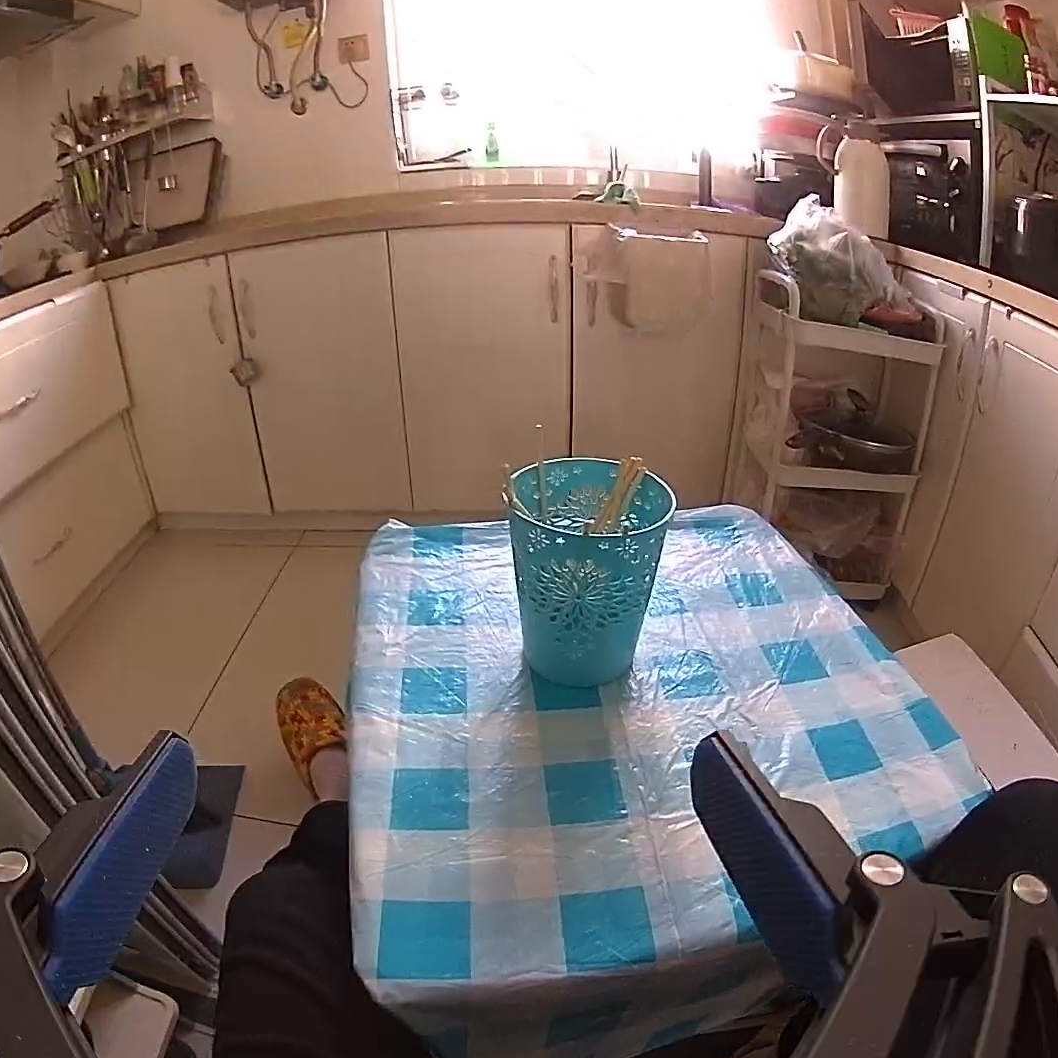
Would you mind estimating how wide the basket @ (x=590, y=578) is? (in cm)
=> 11.0 cm
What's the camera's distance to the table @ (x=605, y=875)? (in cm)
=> 35.3 cm
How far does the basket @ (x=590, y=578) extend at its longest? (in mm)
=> 195 mm
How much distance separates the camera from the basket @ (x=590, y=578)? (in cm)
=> 43.4 cm
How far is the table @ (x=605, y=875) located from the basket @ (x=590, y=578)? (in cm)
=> 20.8 cm
